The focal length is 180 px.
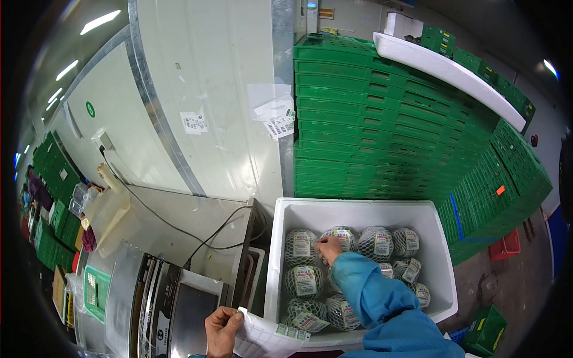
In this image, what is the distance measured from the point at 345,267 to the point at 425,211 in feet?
1.210

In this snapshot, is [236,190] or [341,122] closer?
[341,122]

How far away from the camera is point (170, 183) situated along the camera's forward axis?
723 millimetres

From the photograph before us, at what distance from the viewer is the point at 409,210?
539mm

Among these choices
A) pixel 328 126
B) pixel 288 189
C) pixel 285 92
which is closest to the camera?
pixel 285 92

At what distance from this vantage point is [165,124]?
0.453 metres

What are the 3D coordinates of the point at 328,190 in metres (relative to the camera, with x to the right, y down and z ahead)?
(0.101, 0.040, 0.557)

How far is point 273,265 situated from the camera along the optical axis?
0.396 meters

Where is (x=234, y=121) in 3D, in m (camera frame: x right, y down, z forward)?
(-0.161, -0.145, 0.440)

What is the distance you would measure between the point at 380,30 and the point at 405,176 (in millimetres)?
5407

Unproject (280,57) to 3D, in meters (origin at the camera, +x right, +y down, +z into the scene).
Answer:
(-0.031, -0.238, 0.303)

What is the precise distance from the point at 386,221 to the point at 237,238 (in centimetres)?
53.8

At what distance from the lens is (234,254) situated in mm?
559

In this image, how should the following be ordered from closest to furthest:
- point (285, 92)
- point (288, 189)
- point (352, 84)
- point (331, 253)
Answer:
1. point (352, 84)
2. point (285, 92)
3. point (331, 253)
4. point (288, 189)

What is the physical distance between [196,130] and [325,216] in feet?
1.533

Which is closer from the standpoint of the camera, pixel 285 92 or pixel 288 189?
pixel 285 92

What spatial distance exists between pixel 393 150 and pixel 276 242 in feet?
1.239

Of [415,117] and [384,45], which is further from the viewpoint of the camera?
[415,117]

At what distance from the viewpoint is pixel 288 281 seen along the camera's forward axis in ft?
1.479

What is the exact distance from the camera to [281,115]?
0.416 meters

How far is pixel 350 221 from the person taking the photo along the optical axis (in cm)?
58.8

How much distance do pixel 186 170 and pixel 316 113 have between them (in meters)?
0.542

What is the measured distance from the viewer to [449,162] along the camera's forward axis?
1.342 ft
